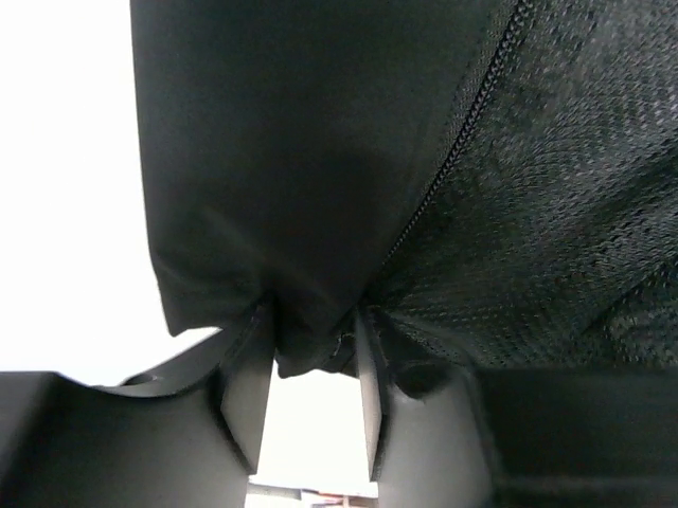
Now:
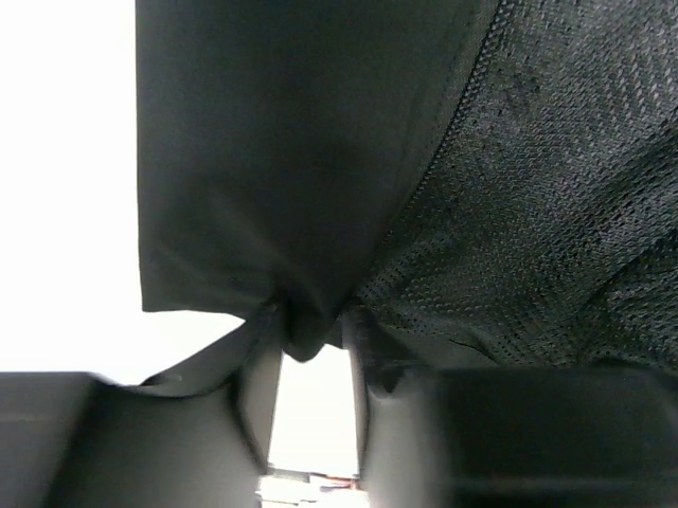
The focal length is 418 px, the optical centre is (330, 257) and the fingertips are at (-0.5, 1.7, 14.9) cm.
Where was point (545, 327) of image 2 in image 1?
[540, 350]
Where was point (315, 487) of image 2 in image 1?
[306, 504]
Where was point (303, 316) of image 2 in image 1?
[291, 329]
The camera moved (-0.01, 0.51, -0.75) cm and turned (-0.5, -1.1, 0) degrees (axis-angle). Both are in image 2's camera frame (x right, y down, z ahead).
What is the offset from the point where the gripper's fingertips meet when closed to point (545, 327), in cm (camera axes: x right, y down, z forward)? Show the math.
Match in image 1: (540, 350)
Lens distortion: small
Without the rotation = (540, 350) rotated by (0.5, 1.1, 0) degrees = (550, 347)
Shift in y = 347 - 327 = 20 px
Pixels from centre = 347 - 257 = 90 px
Depth = (focal length * move down - pixels from centre * move ahead) / shift = (418 * 0.51 - 90 * (-0.75)) / 20 = (213.18 - (-67.5)) / 20 = 280.68 / 20 = 14.0 cm
Right of the camera = (x - centre x) * depth / focal length = (545 - 330) * 14.0 / 418 = 7.2 cm
Down from the camera = (y - centre y) * depth / focal length = (327 - 257) * 14.0 / 418 = 2.3 cm
Offset = (right, down, depth) - fingertips = (7.2, 2.3, 14.0) - (-0.5, 1.7, 14.9) = (7.7, 0.6, -0.9) cm
If I closed now, would that point be between the fingertips? no
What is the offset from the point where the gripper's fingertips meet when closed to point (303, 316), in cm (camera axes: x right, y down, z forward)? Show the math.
Match in image 1: (291, 329)
Lens distortion: small
Without the rotation = (291, 329) rotated by (0.5, 1.1, 0) degrees = (299, 325)
Shift in y = 325 - 316 = 9 px, too small to triangulate
Estimated depth: about 14.5 cm
Right of the camera = (x - centre x) * depth / focal length = (303 - 330) * 14.5 / 418 = -0.9 cm
Down from the camera = (y - centre y) * depth / focal length = (316 - 257) * 14.5 / 418 = 2.0 cm
Offset = (right, down, depth) - fingertips = (-0.9, 2.0, 14.5) - (-0.5, 1.7, 14.9) = (-0.4, 0.3, -0.4) cm
If I closed now, would that point be between the fingertips? yes
